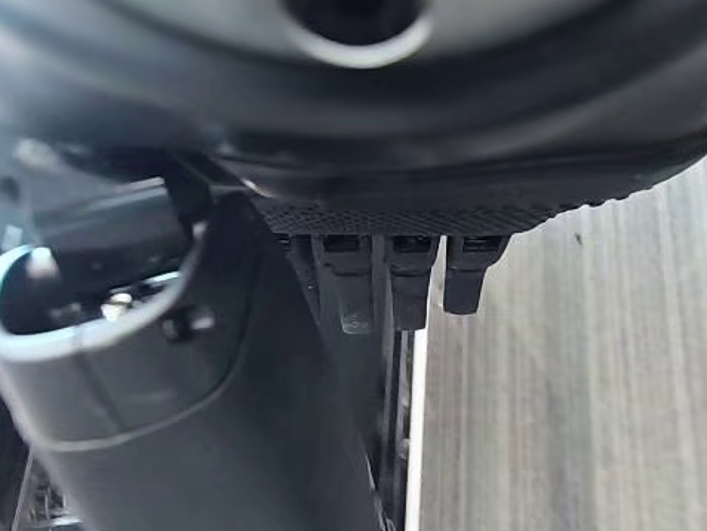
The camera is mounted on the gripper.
1. Quick one: the spot at (420, 258) or the spot at (5, 117), which is farther out from the camera? Answer in a sentence.
The spot at (420, 258) is further away.
2. Quick one: the spot at (283, 387) or the spot at (288, 223), which is farther out from the camera? Answer in a sentence.
The spot at (288, 223) is further away.
3. Judge whether the spot at (177, 260) lies more than 10 cm away from the camera. Return a boolean.
False
4. Does the gap between the lens and the spot at (165, 295) exceed 9.9 cm? Return a boolean.
False
5. Distance of the spot at (188, 445) from the lens (centimetres)? Answer in a sentence.
The camera is 5.4 cm from the spot at (188, 445).
6. How much is the distance from the spot at (177, 260) to the spot at (283, 387) (centimetres)? Answer in a sentence.
The distance is about 2.2 cm.
7. The spot at (188, 445) is how far from the spot at (288, 223) (centimetres)? Tell me briefly.
Roughly 4.6 cm in a straight line.
8. Any idea how far the spot at (420, 258) is from the spot at (165, 295) (centimetres)? Tell me briefly.
Best guess: 10.0 cm.
